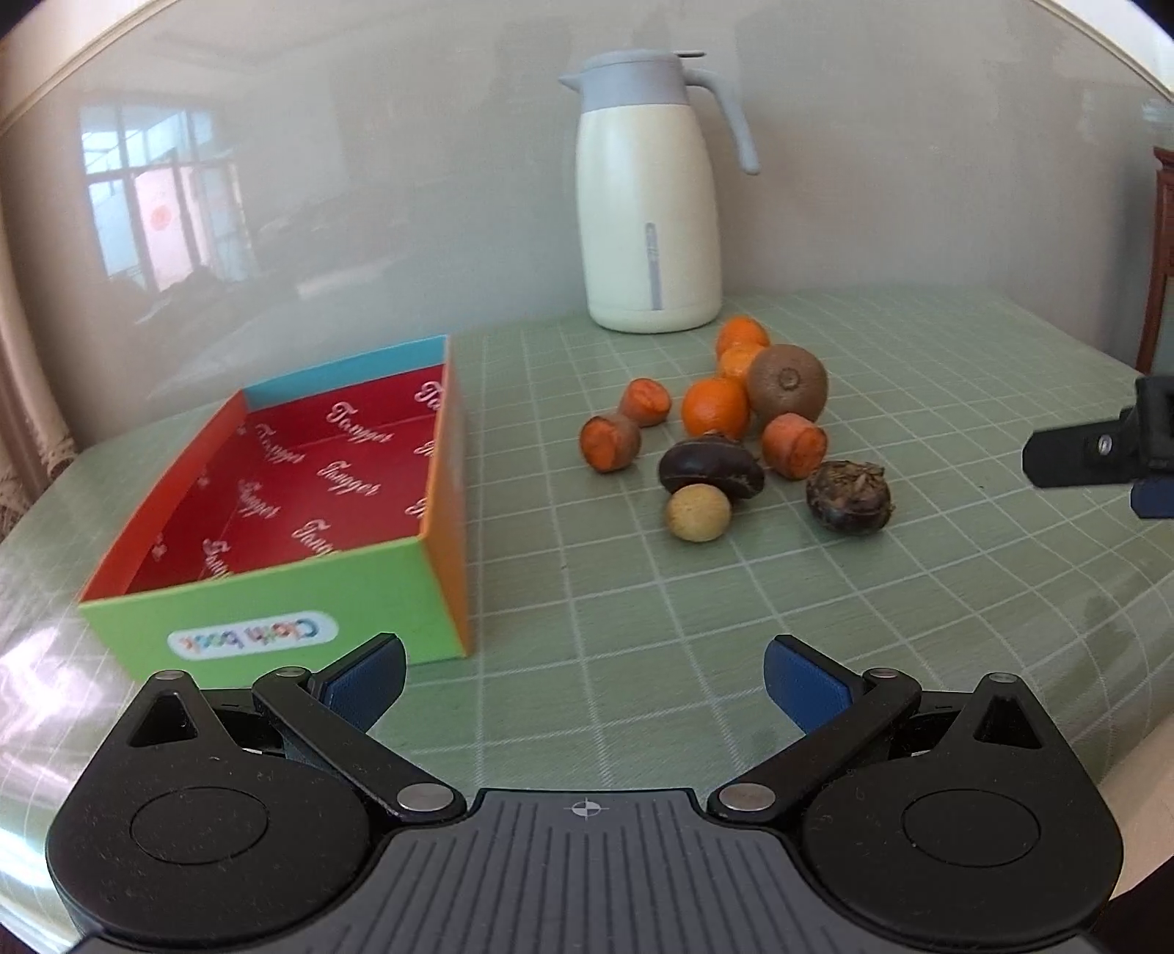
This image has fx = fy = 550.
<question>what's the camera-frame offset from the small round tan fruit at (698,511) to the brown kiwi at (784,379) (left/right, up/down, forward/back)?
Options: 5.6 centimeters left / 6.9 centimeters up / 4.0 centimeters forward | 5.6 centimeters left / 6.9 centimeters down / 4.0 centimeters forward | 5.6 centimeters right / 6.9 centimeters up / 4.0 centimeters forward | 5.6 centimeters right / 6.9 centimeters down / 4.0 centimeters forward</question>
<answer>5.6 centimeters right / 6.9 centimeters up / 4.0 centimeters forward</answer>
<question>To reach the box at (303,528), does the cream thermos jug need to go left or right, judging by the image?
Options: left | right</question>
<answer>left</answer>
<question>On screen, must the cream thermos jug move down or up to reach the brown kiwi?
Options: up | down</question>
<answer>down</answer>
